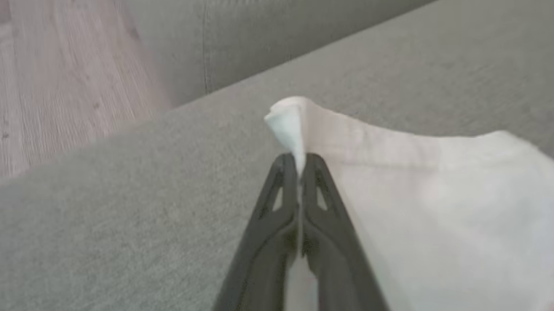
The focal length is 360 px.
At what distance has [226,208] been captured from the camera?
6.39 inches

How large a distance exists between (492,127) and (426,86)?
0.04 meters

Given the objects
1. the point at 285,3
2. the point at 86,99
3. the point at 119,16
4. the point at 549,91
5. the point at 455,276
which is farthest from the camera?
the point at 119,16

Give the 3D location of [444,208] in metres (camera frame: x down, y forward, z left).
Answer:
(0.020, 0.135, -0.065)

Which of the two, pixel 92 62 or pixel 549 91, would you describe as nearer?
pixel 549 91

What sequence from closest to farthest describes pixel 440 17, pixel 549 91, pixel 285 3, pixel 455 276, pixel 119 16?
pixel 455 276 → pixel 549 91 → pixel 440 17 → pixel 285 3 → pixel 119 16

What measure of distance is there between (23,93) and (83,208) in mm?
669

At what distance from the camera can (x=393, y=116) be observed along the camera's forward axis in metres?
0.18

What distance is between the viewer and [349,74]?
0.684 ft

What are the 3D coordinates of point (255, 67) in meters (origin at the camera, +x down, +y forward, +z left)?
(-0.083, 0.334, 0.020)

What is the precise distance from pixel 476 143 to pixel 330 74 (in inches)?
3.70

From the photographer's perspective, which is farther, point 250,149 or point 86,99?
point 86,99

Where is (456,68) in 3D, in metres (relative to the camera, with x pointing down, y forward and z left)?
(-0.051, 0.198, -0.104)

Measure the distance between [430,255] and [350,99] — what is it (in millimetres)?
96

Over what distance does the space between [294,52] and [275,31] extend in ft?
0.09

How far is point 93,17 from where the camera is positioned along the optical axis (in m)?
0.80

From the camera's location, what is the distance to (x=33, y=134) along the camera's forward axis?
643mm

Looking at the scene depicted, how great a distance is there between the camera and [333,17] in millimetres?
331

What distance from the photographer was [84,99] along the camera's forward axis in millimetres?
680

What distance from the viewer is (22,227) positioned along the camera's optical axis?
171 millimetres

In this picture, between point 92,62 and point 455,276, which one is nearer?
point 455,276

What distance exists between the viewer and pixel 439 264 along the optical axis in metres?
0.12

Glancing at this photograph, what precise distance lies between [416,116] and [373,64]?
1.93 inches
